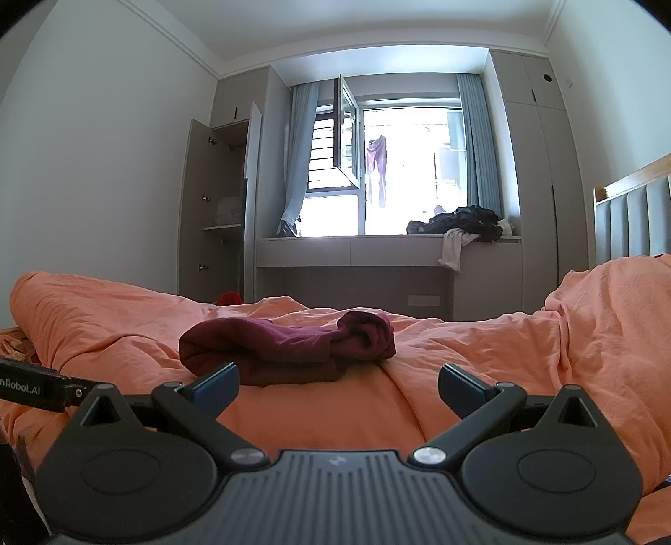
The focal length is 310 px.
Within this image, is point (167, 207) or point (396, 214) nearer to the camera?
point (167, 207)

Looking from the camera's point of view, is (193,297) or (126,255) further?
(193,297)

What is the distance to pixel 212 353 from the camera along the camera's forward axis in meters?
0.312

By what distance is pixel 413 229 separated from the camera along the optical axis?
2.007 m

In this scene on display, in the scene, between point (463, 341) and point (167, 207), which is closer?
point (463, 341)

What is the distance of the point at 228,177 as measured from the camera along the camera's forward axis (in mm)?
2483

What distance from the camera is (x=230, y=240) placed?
8.408 feet

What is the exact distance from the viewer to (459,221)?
180.7 centimetres

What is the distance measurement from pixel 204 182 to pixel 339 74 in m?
1.394

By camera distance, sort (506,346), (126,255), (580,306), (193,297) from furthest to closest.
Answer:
1. (193,297)
2. (126,255)
3. (580,306)
4. (506,346)

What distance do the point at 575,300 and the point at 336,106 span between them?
2091mm

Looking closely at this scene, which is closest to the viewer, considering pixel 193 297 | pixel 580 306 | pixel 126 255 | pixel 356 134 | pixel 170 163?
pixel 580 306

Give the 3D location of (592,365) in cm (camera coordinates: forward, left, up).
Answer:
(32.0, -35.6, -10.0)

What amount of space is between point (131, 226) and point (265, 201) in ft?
3.280

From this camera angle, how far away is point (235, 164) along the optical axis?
8.374 ft

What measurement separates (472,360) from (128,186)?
198.9 cm

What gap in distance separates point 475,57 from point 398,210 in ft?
5.182

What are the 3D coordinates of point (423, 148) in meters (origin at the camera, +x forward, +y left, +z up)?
(2.641, -0.798, 1.372)

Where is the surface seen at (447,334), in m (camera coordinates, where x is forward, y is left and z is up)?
(0.514, -0.188, -0.070)

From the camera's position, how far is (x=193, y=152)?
2025 mm

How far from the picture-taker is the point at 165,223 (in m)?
1.863

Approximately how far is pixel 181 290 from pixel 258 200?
851 millimetres

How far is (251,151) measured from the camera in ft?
6.374
